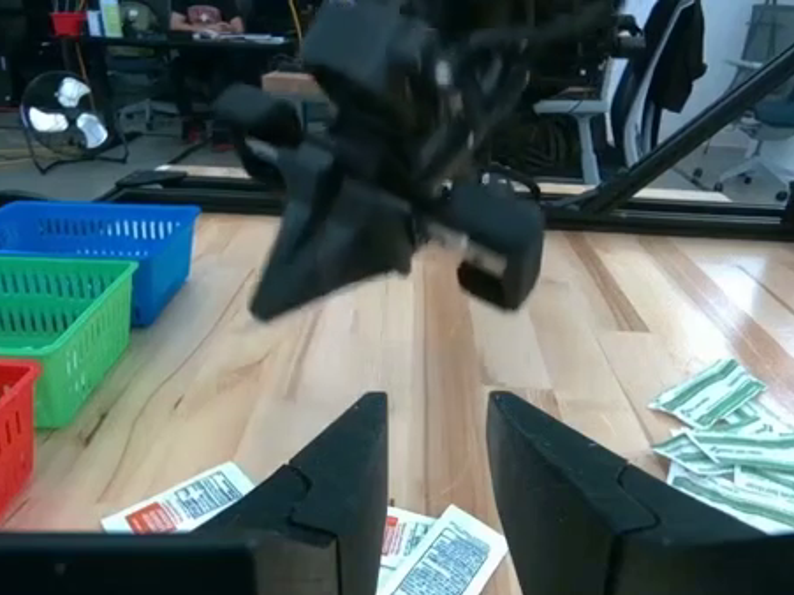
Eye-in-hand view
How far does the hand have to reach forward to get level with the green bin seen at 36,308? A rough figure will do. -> approx. 10 inches
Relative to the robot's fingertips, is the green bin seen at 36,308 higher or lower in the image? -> higher
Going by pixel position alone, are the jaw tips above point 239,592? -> yes
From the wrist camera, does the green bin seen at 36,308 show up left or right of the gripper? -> left
